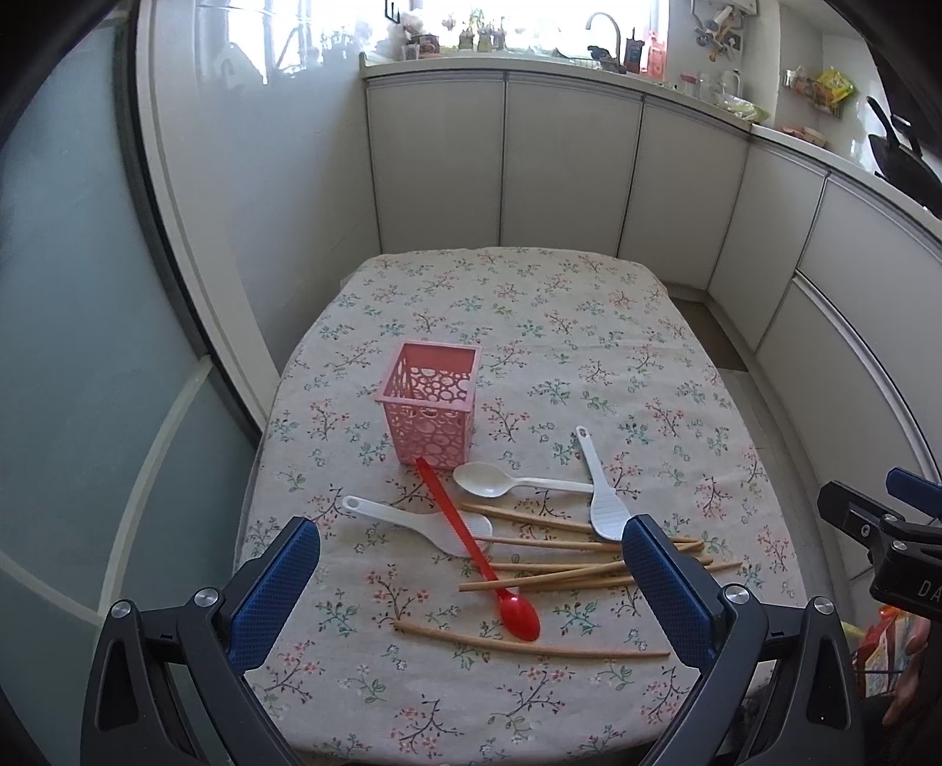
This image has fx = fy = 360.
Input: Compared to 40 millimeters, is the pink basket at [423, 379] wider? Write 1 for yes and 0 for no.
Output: 1
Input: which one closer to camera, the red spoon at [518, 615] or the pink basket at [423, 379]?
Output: the red spoon
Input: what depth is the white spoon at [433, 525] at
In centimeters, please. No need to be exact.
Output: roughly 31 centimeters
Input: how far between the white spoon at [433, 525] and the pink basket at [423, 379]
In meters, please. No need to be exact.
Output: roughly 0.14 meters
